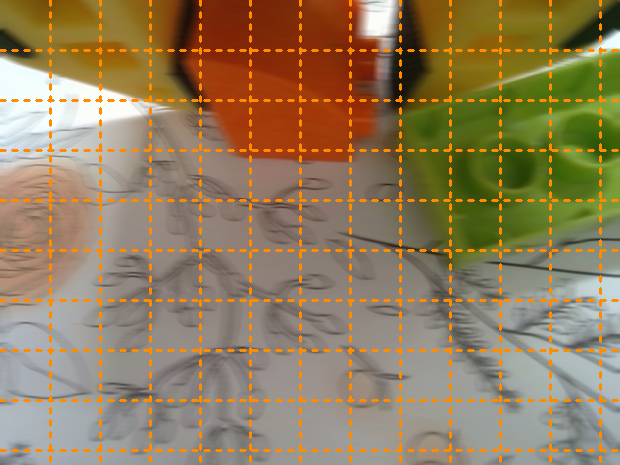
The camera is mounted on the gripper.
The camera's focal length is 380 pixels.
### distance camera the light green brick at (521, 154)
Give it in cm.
7.6

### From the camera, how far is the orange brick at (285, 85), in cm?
6.7

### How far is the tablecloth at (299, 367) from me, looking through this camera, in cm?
7.5

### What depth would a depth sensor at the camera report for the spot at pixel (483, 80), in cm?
7.4

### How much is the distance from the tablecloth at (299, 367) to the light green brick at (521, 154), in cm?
6.2

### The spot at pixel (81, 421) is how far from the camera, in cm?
7.6

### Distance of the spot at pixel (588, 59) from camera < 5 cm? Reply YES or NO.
NO

